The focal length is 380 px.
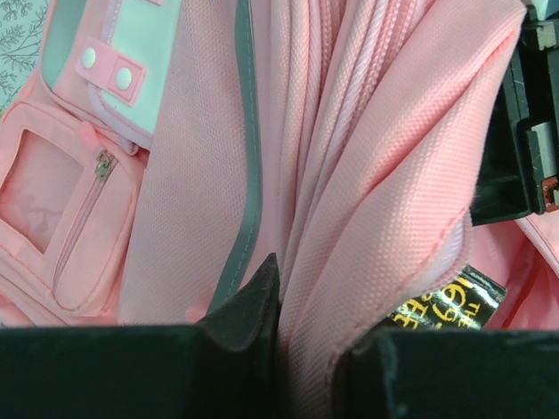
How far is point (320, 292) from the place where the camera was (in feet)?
0.27

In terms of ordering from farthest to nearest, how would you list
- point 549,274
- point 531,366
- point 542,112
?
point 549,274
point 542,112
point 531,366

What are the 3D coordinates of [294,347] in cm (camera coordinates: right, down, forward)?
(0.3, 3.0, 8.4)

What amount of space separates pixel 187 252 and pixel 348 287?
0.15 meters

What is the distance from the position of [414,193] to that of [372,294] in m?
0.02

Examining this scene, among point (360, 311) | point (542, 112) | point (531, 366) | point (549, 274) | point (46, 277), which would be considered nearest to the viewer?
point (531, 366)

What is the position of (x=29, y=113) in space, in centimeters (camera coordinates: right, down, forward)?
(-18.4, -7.1, 29.6)

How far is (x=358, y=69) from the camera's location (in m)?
0.10

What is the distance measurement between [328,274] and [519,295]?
25.8 centimetres

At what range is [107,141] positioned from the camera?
0.954 ft

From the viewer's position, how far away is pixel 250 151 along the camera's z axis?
7.30 inches

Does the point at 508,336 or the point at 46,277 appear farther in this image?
the point at 46,277

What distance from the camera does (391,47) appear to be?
102mm

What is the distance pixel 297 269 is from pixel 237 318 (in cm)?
1.9

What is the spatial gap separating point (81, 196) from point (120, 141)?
51mm

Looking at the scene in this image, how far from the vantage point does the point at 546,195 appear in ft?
0.60

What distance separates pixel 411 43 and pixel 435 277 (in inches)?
2.43

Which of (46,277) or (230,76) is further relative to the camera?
(46,277)

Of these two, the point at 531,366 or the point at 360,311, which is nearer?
the point at 531,366

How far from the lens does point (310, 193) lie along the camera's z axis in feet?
0.35

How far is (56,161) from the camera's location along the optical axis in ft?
0.98

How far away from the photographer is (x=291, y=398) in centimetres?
8.3

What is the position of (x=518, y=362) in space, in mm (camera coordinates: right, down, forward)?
(21, 13, 31)
